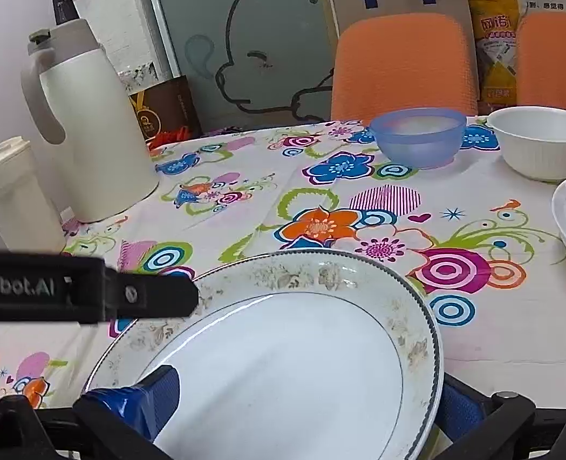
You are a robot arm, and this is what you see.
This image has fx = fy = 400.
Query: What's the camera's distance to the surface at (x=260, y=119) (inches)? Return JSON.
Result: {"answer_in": 68.2}
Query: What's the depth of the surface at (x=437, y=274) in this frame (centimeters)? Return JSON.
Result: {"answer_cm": 24.0}
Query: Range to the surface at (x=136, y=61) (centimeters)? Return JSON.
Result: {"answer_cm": 181.2}
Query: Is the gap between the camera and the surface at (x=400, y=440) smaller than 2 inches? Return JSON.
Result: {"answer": false}
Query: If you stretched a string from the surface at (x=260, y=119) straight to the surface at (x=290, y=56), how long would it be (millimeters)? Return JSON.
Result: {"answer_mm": 324}
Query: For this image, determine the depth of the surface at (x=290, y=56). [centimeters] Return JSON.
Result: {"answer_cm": 152.3}
